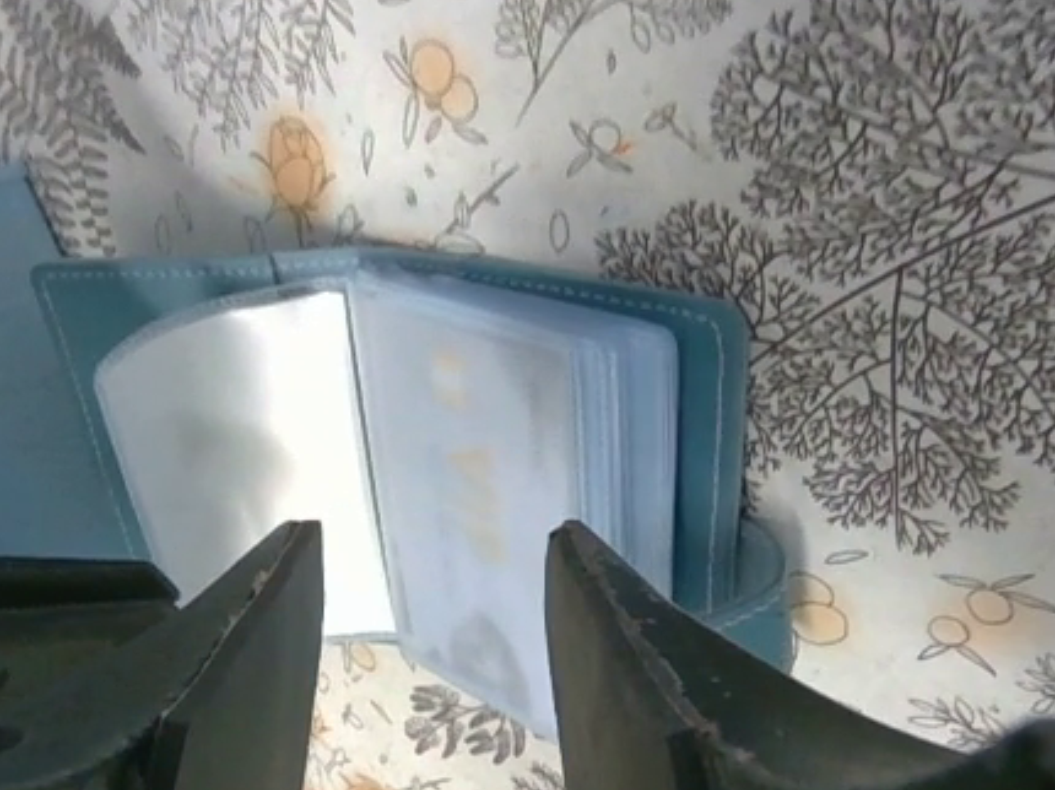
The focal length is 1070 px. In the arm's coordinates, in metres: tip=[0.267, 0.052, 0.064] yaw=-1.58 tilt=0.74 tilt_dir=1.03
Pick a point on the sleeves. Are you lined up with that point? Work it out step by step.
Sleeves: pixel (467, 445)
Where the gripper would land if it went straight down: (606, 401)
Error right in the picture ~ -0.031 m
Error up in the picture ~ -0.020 m
Picture right, in the arm's axes = (cos(yaw), sin(yaw)) = (cos(-1.58), sin(-1.58)) = (-0.009, -1.000)
Picture up, in the arm's axes = (-sin(yaw), cos(yaw)) = (1.000, -0.009)
Move = error right * picture right + error up * picture up = -0.031 * (-0.009, -1.000) + (-0.020) * (1.000, -0.009) = (-0.020, 0.031) m
Target = tip + move = (0.267, 0.052) + (-0.020, 0.031) = (0.247, 0.083) m
Length of the move = sqrt((-0.020)**2 + 0.031**2) = 0.037 m
Lined up (within 0.02 m)? 0.037 >= 0.02, so no
